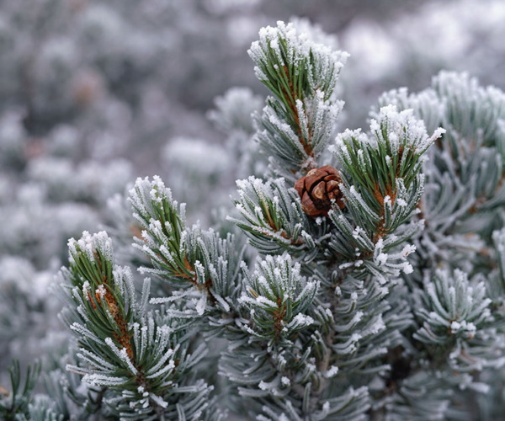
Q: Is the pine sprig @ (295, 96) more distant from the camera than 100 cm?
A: No
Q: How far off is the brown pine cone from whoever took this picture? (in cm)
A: 44.9
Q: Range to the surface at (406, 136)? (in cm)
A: 41.5
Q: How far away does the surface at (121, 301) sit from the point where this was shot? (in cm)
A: 44.6
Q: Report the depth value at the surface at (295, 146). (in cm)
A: 46.9
